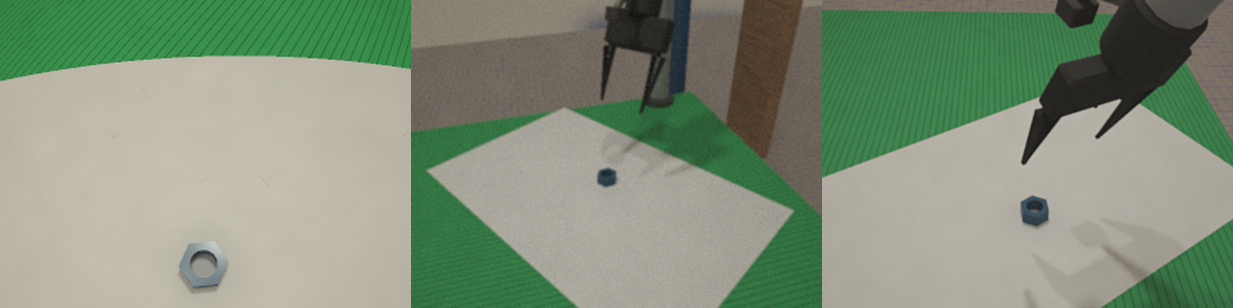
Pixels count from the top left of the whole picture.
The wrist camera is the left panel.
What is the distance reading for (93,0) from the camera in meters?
0.471

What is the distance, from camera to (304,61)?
417 millimetres

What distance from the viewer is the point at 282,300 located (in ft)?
0.975

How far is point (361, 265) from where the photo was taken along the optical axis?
311 millimetres

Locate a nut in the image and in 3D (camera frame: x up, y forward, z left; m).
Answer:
(203, 248), at (-0.083, 0.298, 0.002)

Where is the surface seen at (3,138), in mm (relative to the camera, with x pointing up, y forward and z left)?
(28, 372, 239)

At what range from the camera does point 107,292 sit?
0.981ft

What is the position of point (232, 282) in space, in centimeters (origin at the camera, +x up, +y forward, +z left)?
(-11.7, 30.4, -2.6)

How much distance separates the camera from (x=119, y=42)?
0.430 metres

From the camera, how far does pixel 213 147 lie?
0.363m

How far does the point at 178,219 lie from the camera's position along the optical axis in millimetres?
330
